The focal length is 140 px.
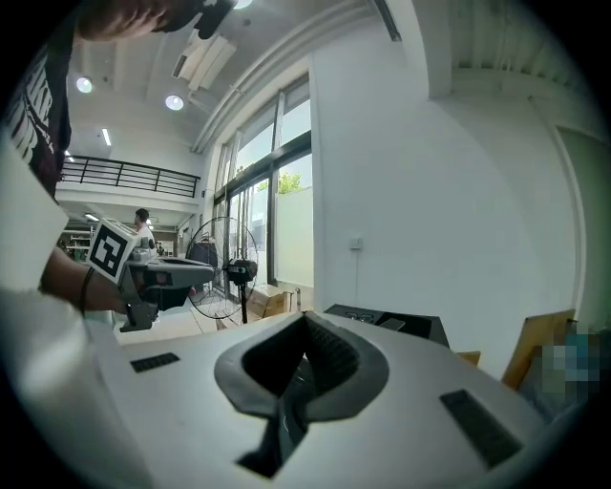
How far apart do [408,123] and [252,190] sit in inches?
96.75

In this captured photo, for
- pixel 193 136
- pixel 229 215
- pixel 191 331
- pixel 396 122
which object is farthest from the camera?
pixel 193 136

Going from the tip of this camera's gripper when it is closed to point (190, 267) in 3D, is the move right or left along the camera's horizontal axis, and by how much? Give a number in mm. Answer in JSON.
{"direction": "left", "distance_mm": 162}

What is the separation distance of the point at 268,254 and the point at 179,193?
4.107 meters

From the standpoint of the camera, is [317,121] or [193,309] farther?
[193,309]

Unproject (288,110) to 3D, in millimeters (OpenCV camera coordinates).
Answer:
(-272, -2338, 2046)

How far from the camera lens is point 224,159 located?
359.2 centimetres

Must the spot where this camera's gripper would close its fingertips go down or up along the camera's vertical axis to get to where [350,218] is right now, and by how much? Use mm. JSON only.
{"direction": "up", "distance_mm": 227}

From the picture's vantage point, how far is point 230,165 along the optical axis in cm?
303.7

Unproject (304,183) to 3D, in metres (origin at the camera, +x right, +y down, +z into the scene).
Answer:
(0.001, -0.734, 1.778)

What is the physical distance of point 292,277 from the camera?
5.968 ft

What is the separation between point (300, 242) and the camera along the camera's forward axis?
1767 mm

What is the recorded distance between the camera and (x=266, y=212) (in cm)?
218.2

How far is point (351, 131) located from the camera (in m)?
1.052

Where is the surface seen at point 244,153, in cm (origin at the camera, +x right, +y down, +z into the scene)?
(-133.8, -198.5, 283.5)

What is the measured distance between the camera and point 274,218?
203.7cm

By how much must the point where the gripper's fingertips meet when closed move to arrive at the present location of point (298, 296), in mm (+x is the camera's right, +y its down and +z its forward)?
(-28, 287, 737)

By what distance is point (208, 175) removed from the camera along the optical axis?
3.396 metres

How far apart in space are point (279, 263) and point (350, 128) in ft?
5.823

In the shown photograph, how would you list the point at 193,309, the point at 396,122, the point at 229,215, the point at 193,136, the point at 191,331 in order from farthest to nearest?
1. the point at 193,136
2. the point at 229,215
3. the point at 193,309
4. the point at 191,331
5. the point at 396,122

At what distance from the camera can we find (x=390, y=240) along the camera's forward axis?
890 mm

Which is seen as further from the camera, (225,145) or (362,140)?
(225,145)

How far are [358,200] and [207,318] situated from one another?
2664mm

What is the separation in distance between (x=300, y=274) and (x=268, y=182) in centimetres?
145.1

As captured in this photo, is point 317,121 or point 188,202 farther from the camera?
point 188,202

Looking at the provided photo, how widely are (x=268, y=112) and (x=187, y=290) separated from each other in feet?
12.068

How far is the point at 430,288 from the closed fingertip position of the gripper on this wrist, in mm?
1039
